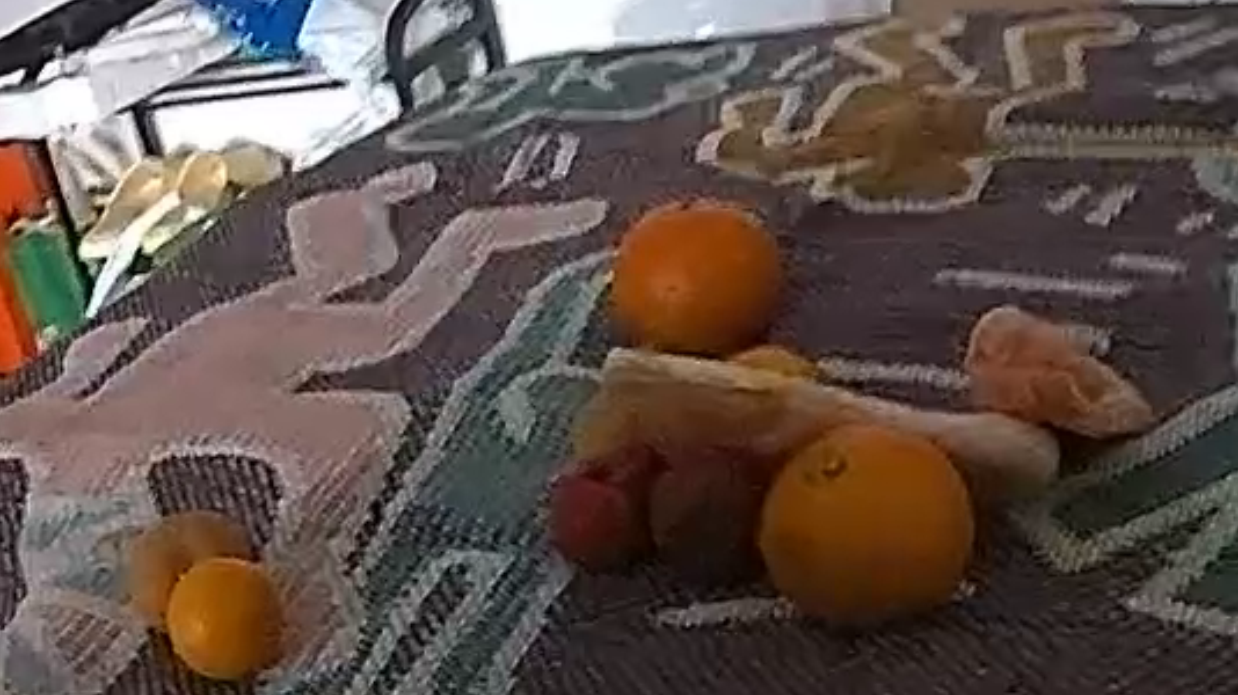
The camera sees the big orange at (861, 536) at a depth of 30.5 centimeters.
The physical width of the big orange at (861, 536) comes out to 3.8 centimeters.
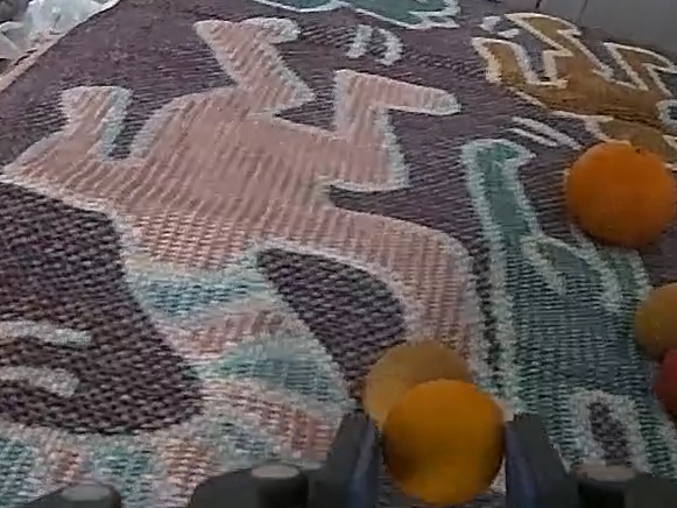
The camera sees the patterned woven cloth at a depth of 24.2 centimeters.
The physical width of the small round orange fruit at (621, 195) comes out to 4.4 centimeters.
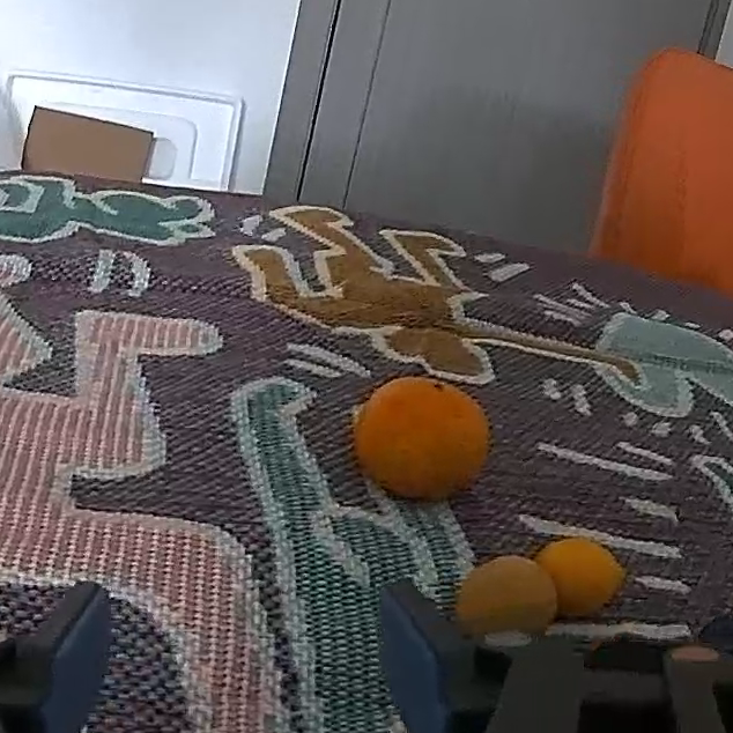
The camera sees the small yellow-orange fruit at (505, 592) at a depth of 21.4 centimeters.
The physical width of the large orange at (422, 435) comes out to 4.4 centimeters.
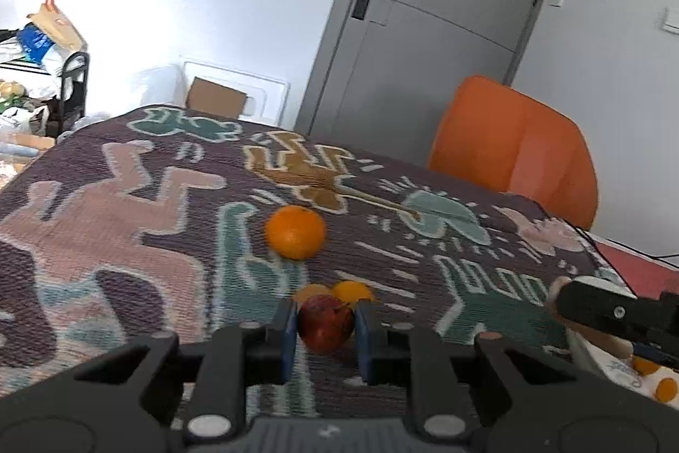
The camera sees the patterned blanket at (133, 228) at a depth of 26.1 centimeters.
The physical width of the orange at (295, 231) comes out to 4.3 centimeters.
